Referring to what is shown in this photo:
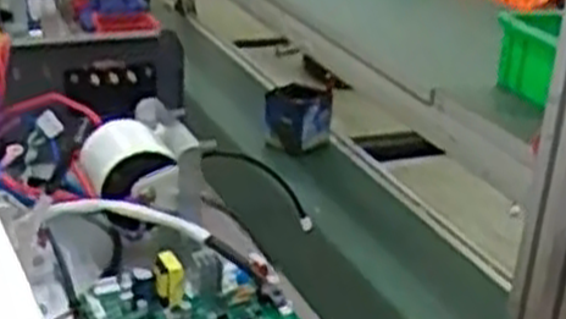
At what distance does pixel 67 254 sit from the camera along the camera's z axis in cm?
87.9

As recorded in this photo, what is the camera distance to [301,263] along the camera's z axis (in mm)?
1181

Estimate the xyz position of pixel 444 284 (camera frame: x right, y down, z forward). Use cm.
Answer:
(30.6, 23.5, 184.0)

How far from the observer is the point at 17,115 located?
0.924 m

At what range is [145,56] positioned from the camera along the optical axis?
1058mm

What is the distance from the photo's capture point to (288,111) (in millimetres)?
1924

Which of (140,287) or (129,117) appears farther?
(129,117)

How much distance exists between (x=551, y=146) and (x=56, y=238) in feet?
1.399

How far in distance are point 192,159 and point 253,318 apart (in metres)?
0.149

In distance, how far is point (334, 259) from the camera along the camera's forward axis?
3.898ft

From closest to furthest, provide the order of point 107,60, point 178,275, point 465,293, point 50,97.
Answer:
1. point 178,275
2. point 50,97
3. point 107,60
4. point 465,293

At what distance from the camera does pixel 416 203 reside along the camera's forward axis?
5.901 ft

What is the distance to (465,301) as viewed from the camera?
5.925 ft

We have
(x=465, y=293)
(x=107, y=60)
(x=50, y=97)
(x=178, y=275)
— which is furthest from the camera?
(x=465, y=293)

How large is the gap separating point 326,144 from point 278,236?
2.829 ft

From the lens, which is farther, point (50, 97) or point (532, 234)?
point (50, 97)

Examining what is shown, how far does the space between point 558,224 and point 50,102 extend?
465 mm

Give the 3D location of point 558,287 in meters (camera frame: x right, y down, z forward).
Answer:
(0.234, 0.109, 0.825)

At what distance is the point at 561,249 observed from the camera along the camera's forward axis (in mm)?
807

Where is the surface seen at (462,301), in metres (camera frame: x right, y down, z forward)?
(0.335, 0.263, 1.807)

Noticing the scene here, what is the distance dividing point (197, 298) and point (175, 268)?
0.117ft

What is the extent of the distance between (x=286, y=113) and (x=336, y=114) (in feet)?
0.352
